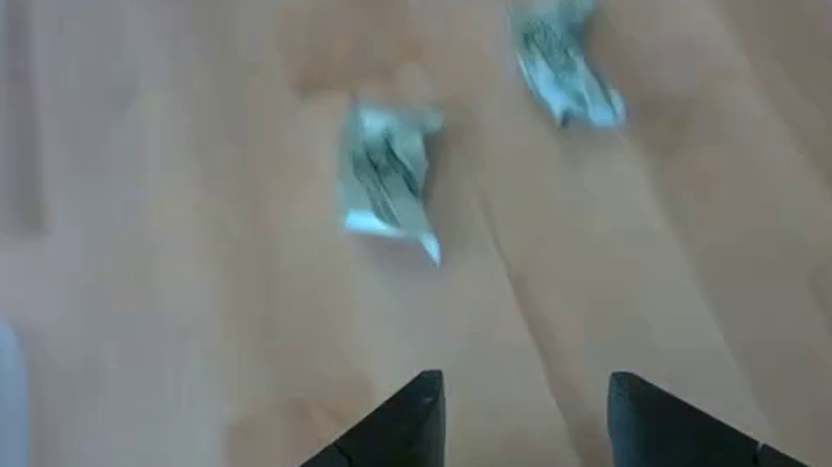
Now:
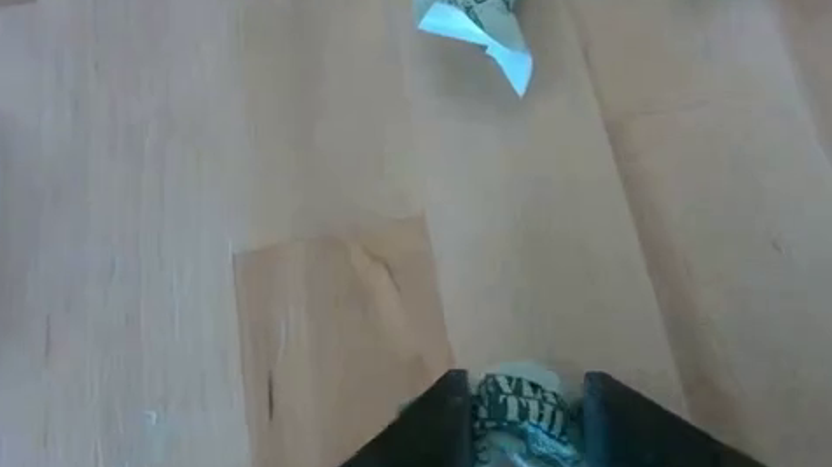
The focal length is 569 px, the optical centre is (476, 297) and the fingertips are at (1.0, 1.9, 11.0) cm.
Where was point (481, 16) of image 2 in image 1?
[394, 208]
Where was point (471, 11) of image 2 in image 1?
[386, 206]
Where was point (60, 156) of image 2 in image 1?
[73, 357]
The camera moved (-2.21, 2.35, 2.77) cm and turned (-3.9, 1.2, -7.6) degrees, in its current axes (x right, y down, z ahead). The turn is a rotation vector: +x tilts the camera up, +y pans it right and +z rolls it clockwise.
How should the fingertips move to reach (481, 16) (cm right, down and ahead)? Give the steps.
In image 1: (394, 208)
Lens distortion: small
Corrected for the turn = (394, 208) rotated by (3.9, -1.2, 7.6) degrees = (396, 157)
Shift in y = 157 - 16 = 141 px
Pixels from centre = 157 - 297 = -140 px
Depth = (focal length * move down - pixels from centre * move ahead) / shift = (569 * 2.35 - (-140) * 2.77) / 141 = (1337.15 - (-387.8)) / 141 = 1724.95 / 141 = 12.2 cm
Right of the camera = (x - centre x) * depth / focal length = (481 - 476) * 12.2 / 569 = 0.1 cm
Down from the camera = (y - centre y) * depth / focal length = (16 - 297) * 12.2 / 569 = -6.0 cm
From the fingertips = (right, down, depth) - fingertips = (0.1, -6.0, 12.2) - (1.0, 1.9, 11.0) = (-0.9, -7.9, 1.2) cm
Would closing now pinch that exact spot? no
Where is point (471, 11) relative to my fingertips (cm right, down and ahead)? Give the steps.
In image 1: (386, 206)
Lens distortion: small
Corrected for the turn = (386, 206) rotated by (3.9, -1.2, 7.6) degrees = (388, 153)
Shift in y = 153 - 11 = 142 px
Pixels from centre = 153 - 297 = -144 px
Depth = (focal length * move down - pixels from centre * move ahead) / shift = (569 * 2.35 - (-144) * 2.77) / 142 = (1337.15 - (-398.88)) / 142 = 1736.03 / 142 = 12.2 cm
Right of the camera = (x - centre x) * depth / focal length = (471 - 476) * 12.2 / 569 = -0.1 cm
Down from the camera = (y - centre y) * depth / focal length = (11 - 297) * 12.2 / 569 = -6.1 cm
From the fingertips = (right, down, depth) - fingertips = (-0.1, -6.1, 12.2) - (1.0, 1.9, 11.0) = (-1.1, -8.0, 1.2) cm
Would closing now pinch that exact spot? no
